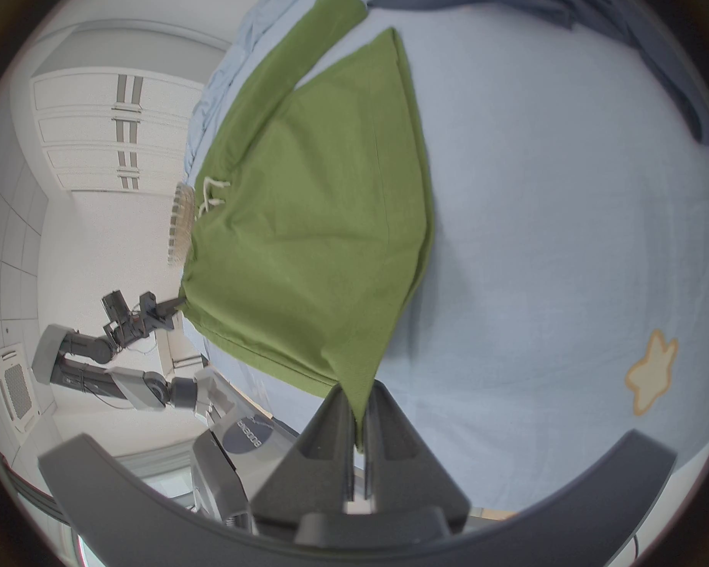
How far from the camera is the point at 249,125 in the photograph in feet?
0.584

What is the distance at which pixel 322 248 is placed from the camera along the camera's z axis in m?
0.129

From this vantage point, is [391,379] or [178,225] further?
[178,225]

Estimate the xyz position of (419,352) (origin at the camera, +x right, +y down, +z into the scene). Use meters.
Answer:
(0.032, 0.034, 0.093)

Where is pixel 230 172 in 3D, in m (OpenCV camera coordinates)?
(-0.171, -0.152, 0.223)

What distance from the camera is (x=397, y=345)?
0.336ft

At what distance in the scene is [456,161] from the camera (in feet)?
0.251

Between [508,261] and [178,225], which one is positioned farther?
[178,225]

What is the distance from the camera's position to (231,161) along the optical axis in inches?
8.33

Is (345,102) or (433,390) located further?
(345,102)

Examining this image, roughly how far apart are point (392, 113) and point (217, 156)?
0.852ft

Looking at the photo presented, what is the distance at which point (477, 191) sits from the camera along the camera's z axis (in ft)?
0.236

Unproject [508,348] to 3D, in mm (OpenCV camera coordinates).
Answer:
(64, 27, 67)

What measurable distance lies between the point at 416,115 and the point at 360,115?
39 mm

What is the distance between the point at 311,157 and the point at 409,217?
0.305 ft

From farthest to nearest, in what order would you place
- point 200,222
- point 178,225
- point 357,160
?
point 178,225 > point 200,222 > point 357,160

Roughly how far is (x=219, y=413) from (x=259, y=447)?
0.760 ft

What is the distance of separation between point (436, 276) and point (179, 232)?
0.620 metres

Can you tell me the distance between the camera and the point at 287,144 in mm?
147

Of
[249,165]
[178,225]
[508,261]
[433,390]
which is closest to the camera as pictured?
[508,261]

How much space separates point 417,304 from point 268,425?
0.265 meters

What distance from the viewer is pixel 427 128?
0.083m

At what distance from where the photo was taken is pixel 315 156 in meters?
0.131
